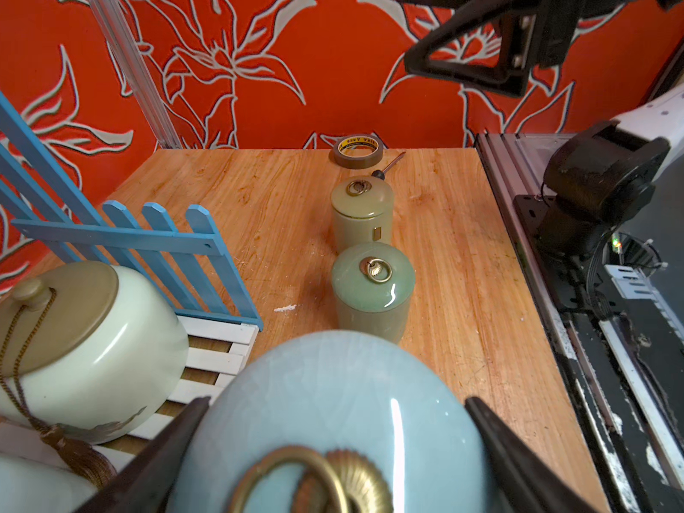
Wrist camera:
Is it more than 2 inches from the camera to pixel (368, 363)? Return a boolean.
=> true
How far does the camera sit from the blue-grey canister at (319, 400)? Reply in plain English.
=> Along the camera's viewing axis, the blue-grey canister at (319, 400) is 2.8 inches out.
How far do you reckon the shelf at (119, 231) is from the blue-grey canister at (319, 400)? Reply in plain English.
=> Between the shelf at (119, 231) and the blue-grey canister at (319, 400), the distance is 10.4 inches.
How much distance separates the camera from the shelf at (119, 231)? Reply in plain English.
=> Seen from the camera, the shelf at (119, 231) lies at a depth of 9.7 inches.
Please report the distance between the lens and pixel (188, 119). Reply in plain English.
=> The z-distance from the camera to pixel (188, 119) is 26.7 inches.
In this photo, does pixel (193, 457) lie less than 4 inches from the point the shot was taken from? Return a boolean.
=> true
